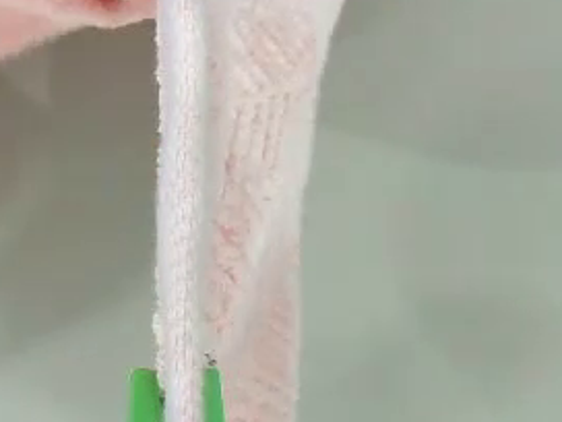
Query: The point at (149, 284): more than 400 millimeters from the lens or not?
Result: Yes
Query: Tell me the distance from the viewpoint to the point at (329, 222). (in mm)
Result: 508 millimeters
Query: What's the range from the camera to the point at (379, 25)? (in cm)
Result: 47.1 centimeters
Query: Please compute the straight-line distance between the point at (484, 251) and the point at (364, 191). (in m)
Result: 0.092 meters
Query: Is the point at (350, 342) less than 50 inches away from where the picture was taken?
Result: Yes
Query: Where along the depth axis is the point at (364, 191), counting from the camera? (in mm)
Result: 499 millimeters
